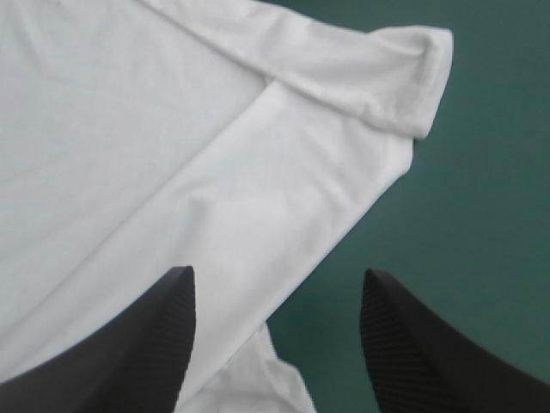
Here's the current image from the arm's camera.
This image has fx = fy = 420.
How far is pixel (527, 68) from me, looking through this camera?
322 millimeters
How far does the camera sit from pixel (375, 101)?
317 millimeters
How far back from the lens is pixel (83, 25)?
344 millimeters
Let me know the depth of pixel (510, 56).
325 millimeters
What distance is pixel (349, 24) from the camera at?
338 millimeters
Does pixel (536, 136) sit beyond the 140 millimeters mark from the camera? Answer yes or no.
yes
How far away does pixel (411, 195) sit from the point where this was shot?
302 millimeters
